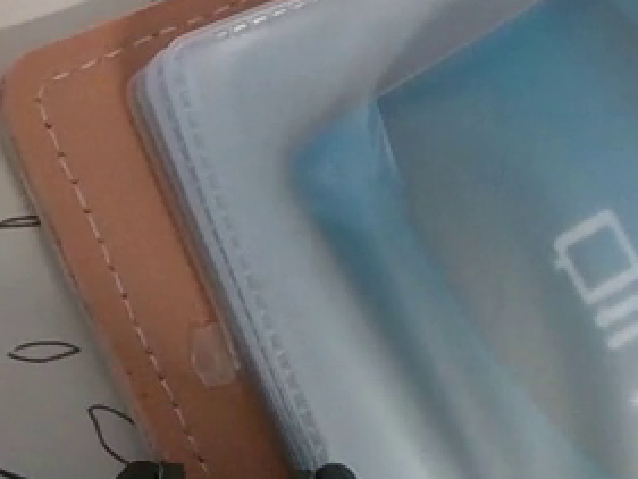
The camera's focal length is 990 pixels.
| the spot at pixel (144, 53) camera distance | 0.092 meters |
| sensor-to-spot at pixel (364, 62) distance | 0.096 meters |
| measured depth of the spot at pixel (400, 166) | 0.097 meters |
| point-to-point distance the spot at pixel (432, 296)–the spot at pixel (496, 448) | 0.017 meters |
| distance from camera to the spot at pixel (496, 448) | 0.103 meters |
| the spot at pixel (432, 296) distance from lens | 0.100 meters |
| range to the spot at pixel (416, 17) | 0.098 meters |
